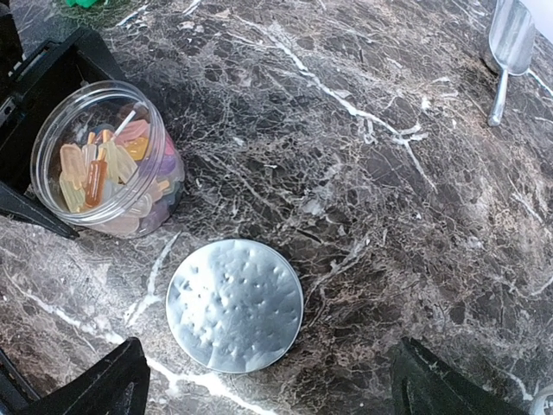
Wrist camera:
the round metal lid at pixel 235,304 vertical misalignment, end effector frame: Down: 0.04 meters.
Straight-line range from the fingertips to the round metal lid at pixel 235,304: 0.08 meters.
